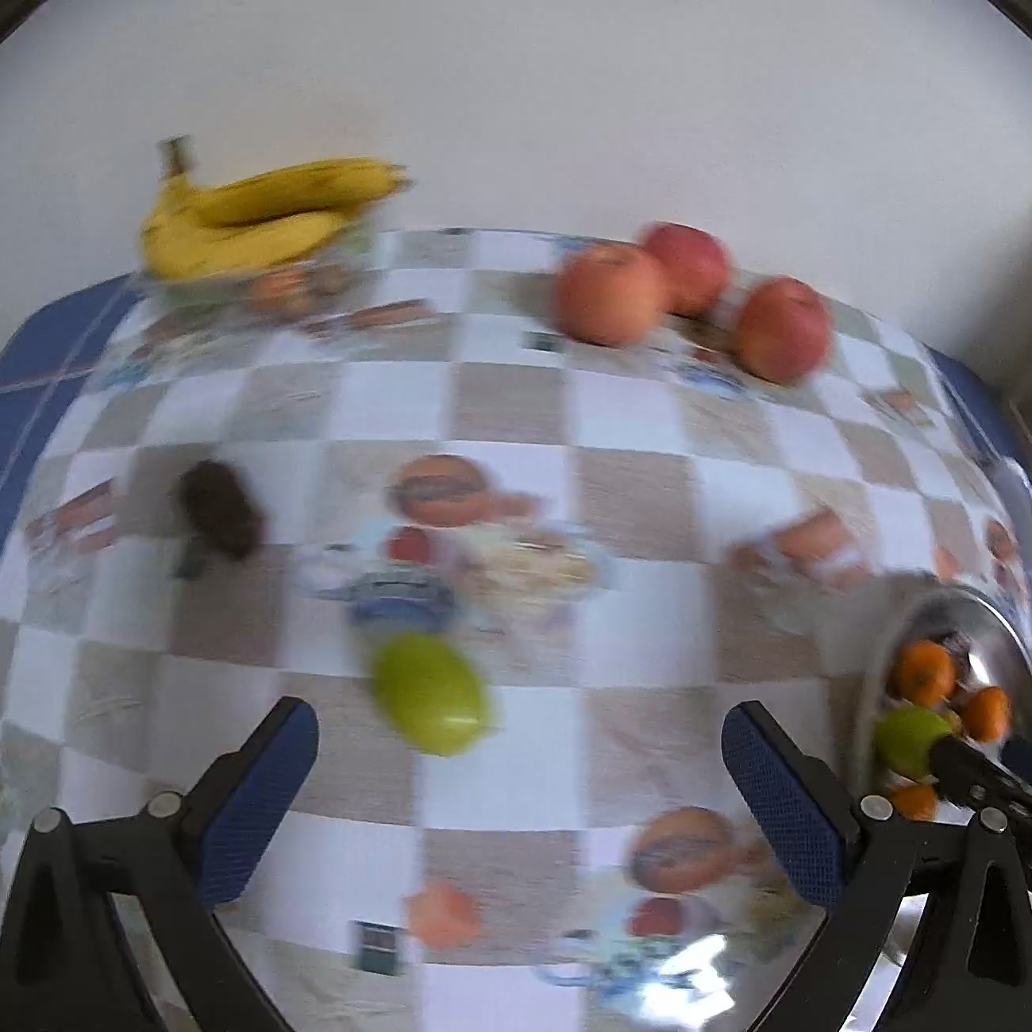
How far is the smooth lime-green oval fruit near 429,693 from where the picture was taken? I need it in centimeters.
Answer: 16.7 centimeters
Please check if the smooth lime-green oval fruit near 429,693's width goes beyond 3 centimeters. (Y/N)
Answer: Y
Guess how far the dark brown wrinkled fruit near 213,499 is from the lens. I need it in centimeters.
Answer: 19.9 centimeters
